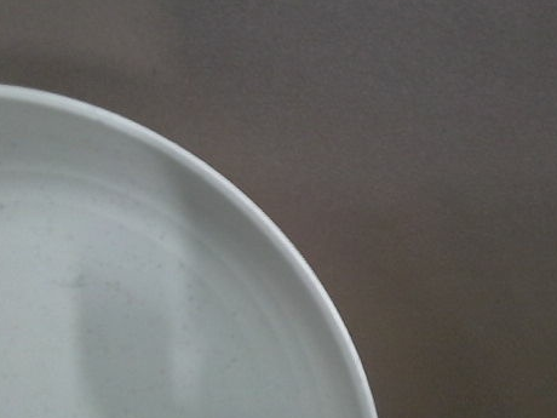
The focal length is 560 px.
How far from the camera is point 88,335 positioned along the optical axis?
0.526ft

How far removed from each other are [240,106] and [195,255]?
4.3 centimetres

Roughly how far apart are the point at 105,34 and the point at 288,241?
3.01 inches

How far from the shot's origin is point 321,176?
0.154m

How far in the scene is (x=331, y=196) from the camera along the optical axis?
6.07 inches

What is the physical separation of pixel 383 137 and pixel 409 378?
0.068m

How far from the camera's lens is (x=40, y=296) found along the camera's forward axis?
0.161m

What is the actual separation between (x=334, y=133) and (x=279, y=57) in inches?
1.01

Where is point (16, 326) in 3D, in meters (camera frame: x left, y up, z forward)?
(0.073, -0.033, 0.162)

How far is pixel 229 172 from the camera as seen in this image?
15.7 cm

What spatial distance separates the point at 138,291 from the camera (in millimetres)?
158

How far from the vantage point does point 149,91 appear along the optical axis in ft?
0.520

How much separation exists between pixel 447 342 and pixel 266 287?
0.174 feet

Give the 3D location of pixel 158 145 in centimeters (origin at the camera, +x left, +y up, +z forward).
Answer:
(2.9, 1.5, 13.8)

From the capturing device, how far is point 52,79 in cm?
16.1

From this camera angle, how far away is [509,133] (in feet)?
0.487

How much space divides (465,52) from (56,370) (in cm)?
14.3

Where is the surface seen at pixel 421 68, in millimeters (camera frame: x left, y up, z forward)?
(-39, 38, 150)
